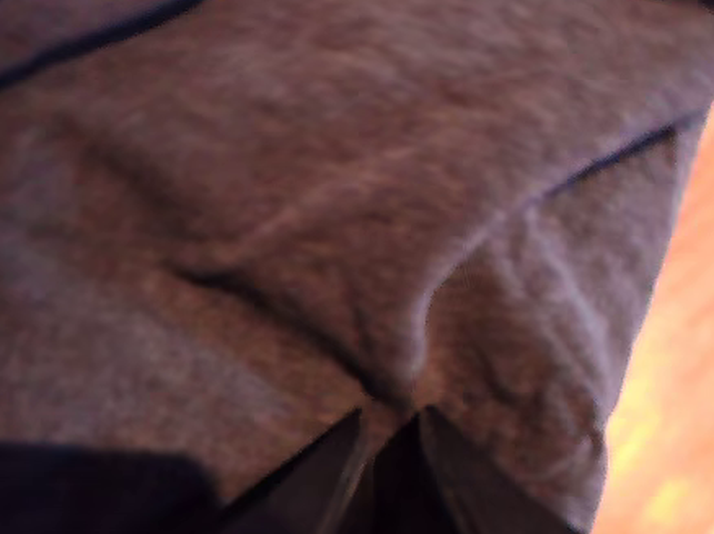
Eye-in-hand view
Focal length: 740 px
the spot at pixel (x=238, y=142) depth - 13 centimeters.
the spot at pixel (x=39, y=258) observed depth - 13 centimeters.
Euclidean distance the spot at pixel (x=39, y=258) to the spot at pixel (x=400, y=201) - 6 centimeters.
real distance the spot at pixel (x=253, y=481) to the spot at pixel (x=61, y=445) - 3 centimeters.
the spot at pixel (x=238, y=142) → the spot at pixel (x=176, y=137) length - 1 centimeter.
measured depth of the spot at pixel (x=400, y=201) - 13 centimeters.
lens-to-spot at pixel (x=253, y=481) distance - 12 centimeters.
